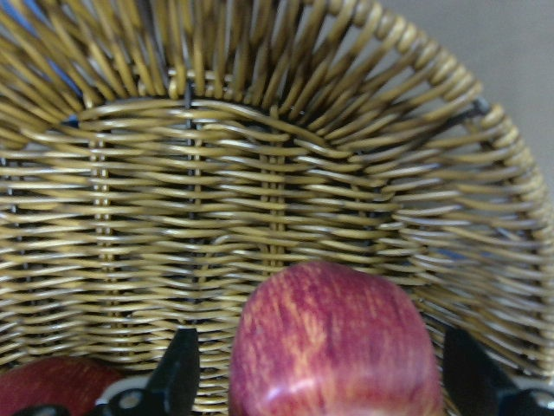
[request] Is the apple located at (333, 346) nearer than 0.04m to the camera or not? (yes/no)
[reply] no
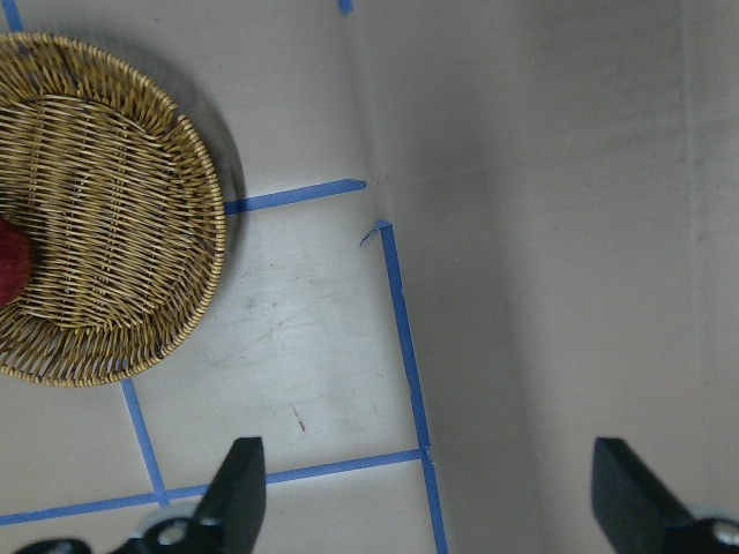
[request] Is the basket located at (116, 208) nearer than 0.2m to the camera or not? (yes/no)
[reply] no
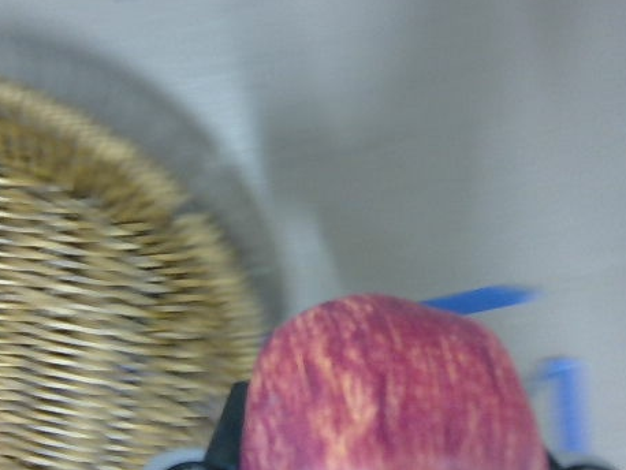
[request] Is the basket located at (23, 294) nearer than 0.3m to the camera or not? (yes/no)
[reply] yes
